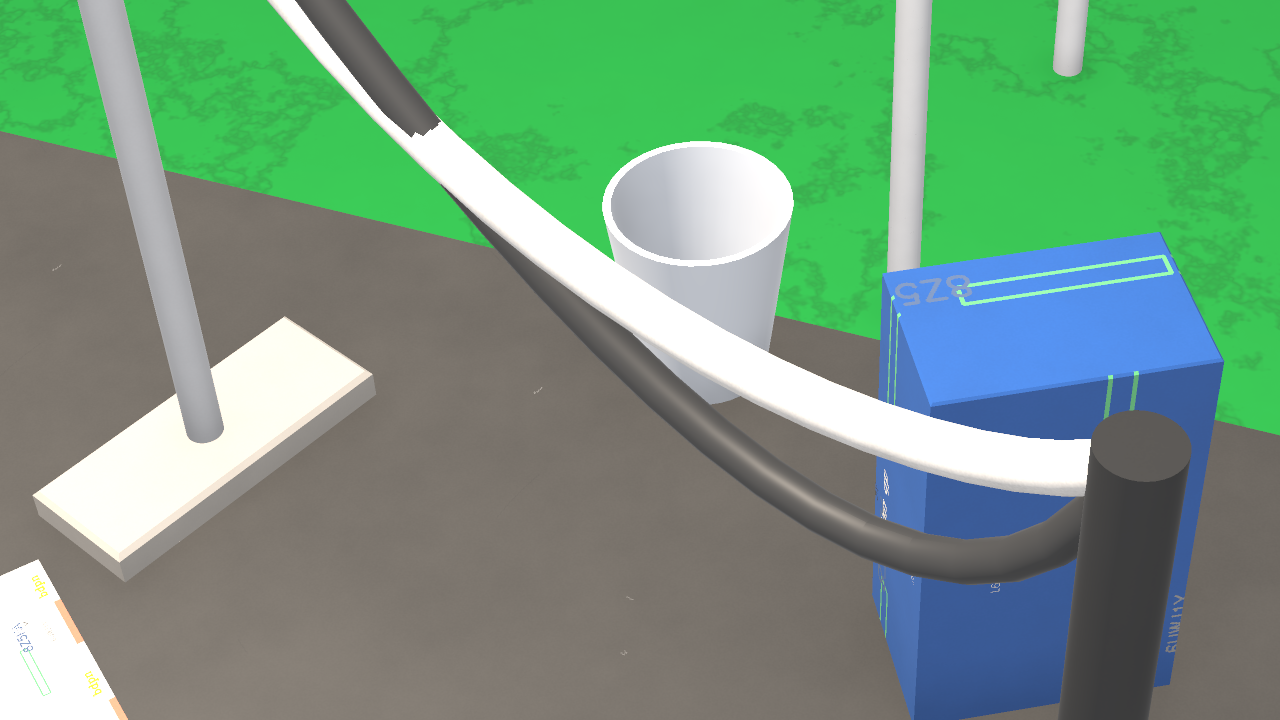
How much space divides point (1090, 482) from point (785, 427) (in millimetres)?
378

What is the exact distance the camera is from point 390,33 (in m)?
2.457

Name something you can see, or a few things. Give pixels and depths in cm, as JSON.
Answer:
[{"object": "box", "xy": [1037, 380], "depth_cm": 72.1}]

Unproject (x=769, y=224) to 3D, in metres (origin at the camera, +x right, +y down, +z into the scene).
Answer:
(0.049, -0.051, 0.922)

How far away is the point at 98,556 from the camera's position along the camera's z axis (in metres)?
0.889

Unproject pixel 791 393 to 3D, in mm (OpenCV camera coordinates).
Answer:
(39, 9, 624)

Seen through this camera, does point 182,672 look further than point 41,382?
No

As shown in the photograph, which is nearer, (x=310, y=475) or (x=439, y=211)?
(x=310, y=475)

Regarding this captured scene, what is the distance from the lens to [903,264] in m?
2.081

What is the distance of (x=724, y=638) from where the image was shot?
856 mm

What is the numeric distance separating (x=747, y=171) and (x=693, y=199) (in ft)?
0.088

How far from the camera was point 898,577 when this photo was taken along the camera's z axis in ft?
2.656

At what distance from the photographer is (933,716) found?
2.694 ft

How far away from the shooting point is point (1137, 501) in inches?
21.42

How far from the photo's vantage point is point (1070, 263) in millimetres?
757

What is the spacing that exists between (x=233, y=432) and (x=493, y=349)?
11.0cm

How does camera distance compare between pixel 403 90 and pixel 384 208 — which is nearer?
pixel 403 90

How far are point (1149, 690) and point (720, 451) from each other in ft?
0.439
